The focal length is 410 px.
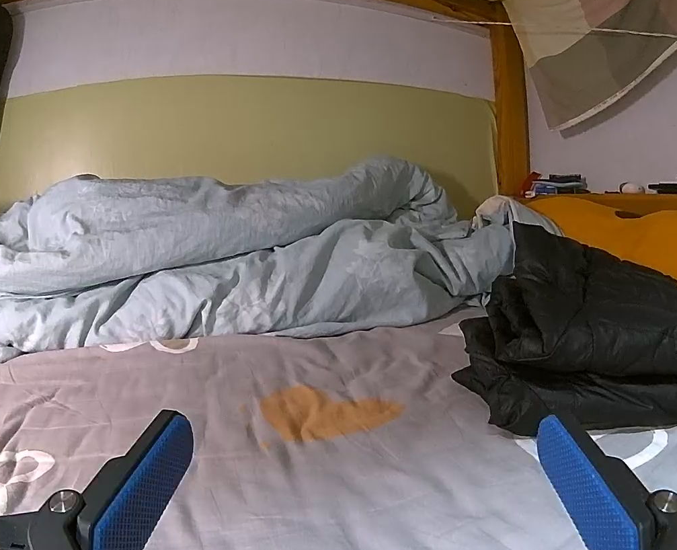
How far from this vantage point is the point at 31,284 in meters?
0.507

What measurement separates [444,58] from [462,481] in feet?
4.049

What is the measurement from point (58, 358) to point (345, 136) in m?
0.869

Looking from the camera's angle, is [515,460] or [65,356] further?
[65,356]

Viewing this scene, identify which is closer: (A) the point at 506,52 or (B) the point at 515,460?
(B) the point at 515,460

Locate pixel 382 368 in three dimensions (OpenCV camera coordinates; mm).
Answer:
(53, 115, 501)

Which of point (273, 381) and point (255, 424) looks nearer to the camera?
point (255, 424)

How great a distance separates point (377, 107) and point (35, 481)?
3.687 feet

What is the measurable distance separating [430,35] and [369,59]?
0.242 meters

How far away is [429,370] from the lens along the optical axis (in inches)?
18.96

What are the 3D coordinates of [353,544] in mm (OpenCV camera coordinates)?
(6, 158, 207)

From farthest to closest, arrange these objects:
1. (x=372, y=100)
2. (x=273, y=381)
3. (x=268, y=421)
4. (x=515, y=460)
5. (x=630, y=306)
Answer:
(x=372, y=100), (x=273, y=381), (x=268, y=421), (x=630, y=306), (x=515, y=460)

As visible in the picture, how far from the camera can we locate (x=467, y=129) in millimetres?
1201

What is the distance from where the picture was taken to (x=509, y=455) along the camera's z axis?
0.282 m

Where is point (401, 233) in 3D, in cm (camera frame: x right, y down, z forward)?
(11.5, -7.6, 75.3)

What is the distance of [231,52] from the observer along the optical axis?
951 millimetres

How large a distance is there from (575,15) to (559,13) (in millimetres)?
61

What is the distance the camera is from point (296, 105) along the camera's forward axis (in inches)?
40.28

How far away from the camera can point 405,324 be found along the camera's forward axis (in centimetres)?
67.6

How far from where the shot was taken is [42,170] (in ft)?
2.702

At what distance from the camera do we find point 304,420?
0.376 meters

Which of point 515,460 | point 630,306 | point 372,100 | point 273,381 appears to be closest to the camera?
point 515,460

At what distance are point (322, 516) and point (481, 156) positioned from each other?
47.86 inches
